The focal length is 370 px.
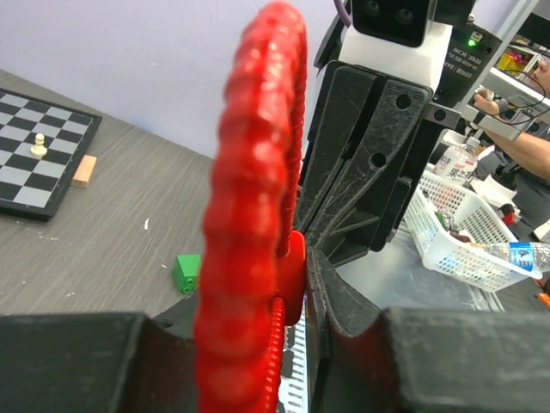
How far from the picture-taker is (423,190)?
3.281 ft

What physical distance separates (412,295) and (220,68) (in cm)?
59.1

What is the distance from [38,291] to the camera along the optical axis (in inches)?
16.76

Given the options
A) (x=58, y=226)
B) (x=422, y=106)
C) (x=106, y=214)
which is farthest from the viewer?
(x=106, y=214)

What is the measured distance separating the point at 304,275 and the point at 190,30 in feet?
2.417

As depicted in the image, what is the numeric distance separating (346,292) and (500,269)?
2.650ft

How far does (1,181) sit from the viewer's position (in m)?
0.507

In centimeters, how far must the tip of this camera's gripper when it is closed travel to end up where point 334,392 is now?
8.9

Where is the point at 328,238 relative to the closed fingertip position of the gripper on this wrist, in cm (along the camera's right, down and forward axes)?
(2.7, -0.2, 4.3)

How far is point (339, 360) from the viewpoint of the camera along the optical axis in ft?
0.181

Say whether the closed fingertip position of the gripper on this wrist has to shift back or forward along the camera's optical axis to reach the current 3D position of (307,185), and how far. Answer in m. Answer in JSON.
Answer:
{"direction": "forward", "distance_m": 0.043}

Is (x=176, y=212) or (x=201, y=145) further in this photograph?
(x=201, y=145)

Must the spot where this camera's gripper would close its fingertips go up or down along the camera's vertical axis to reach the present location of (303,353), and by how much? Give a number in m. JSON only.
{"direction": "down", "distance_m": 0.179}

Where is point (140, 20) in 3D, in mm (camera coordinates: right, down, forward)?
(-265, -368, 735)

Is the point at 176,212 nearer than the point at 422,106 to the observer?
No

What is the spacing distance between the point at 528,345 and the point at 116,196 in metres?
0.638

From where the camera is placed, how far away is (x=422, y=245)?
817mm

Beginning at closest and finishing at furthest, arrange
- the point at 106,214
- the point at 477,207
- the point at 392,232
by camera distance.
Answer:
the point at 392,232 < the point at 106,214 < the point at 477,207

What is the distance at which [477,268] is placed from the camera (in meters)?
0.768

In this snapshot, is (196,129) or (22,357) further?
(196,129)

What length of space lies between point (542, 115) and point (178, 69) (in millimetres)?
824

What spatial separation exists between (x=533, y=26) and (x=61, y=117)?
38.08 inches

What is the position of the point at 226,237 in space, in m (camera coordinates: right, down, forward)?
(-0.007, 0.004, 0.051)

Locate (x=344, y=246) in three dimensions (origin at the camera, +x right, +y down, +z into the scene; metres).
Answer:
(0.041, 0.024, 0.218)

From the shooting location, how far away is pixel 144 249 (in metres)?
0.538

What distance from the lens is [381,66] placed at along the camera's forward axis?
20.1cm

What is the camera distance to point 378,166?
19.0 centimetres
